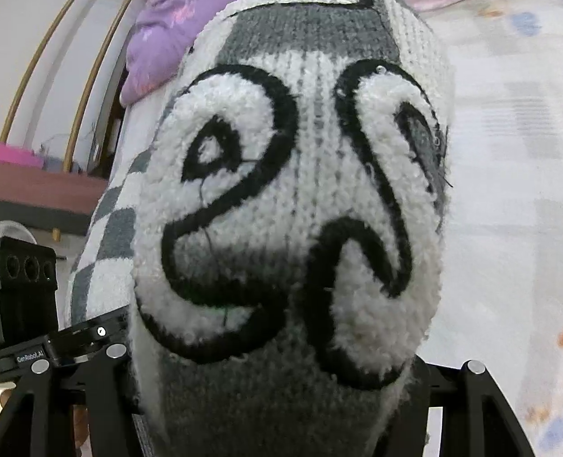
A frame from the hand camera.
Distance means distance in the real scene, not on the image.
<question>Length of the straight line joining the point at (91, 184) and the point at (65, 271)?</question>
<answer>0.56 metres</answer>
<question>Out of the point at (82, 224) and the point at (473, 125), which one is the farther away?</question>
<answer>the point at (82, 224)</answer>
<question>Can you tell how far the point at (65, 271) is from the camera?</question>
<answer>1.29 metres</answer>
<question>Can you estimate how far the point at (53, 111) is from the point at (45, 111)?</question>
<answer>0.06 metres</answer>
<question>Identify the one closer to the camera: the point at (45, 111) or the point at (473, 276).</question>
<answer>the point at (473, 276)</answer>
<question>How far is the point at (82, 224) from the point at (473, 276)?</question>
<answer>1.71 metres</answer>
<question>Distance of the point at (91, 184) from the lens?</question>
<answer>1.37 metres</answer>
<question>Estimate the distance from the camera to the point at (53, 111).</question>
<answer>1.37 metres</answer>
